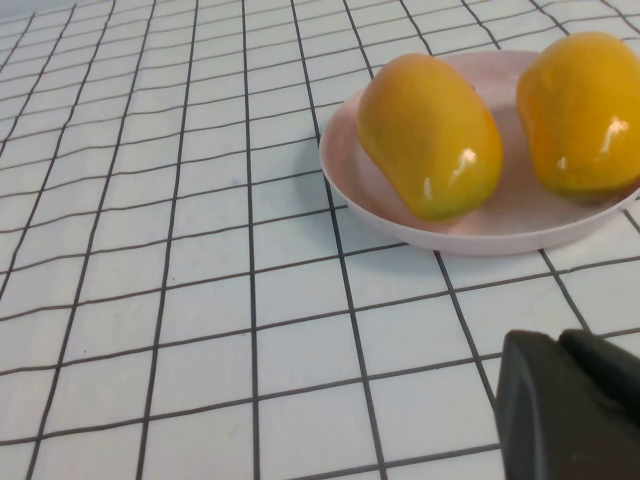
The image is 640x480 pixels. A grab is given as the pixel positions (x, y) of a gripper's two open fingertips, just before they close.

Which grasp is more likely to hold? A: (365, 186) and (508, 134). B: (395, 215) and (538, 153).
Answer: A

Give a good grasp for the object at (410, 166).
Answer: [[362, 177], [496, 122]]

